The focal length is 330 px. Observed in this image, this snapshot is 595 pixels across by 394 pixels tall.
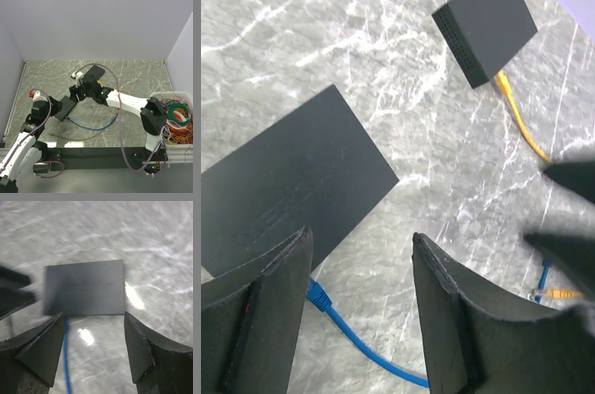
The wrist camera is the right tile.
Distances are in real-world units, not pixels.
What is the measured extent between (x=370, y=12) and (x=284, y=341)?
12.57 inches

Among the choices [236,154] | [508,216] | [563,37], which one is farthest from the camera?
[563,37]

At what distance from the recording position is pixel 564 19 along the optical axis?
58.9cm

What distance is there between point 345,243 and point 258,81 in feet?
0.49

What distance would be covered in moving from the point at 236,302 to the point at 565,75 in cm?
63.2

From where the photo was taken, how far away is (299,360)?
0.810ft

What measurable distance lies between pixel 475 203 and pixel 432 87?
0.14m

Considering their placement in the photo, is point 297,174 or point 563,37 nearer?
point 297,174

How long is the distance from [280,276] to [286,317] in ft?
0.06

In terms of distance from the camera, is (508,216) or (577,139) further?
(577,139)

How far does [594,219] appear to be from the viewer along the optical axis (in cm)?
57.9

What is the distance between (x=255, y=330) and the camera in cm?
8.0

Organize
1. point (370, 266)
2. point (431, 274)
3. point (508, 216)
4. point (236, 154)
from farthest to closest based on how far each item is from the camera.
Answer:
1. point (508, 216)
2. point (370, 266)
3. point (236, 154)
4. point (431, 274)

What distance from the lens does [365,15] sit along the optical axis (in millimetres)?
322

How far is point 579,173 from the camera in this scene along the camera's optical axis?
0.20m

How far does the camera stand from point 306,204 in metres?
0.24

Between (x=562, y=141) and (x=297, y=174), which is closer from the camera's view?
(x=297, y=174)

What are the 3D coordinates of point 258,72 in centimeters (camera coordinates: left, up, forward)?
(10.9, 9.7, 25.1)

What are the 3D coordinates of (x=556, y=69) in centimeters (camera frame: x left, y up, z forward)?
(-25.6, 20.7, 55.3)

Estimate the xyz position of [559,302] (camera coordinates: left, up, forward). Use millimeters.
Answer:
(-228, -151, 483)

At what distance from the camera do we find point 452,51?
0.40 meters

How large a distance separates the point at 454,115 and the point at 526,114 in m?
0.15

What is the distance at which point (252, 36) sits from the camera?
0.25m
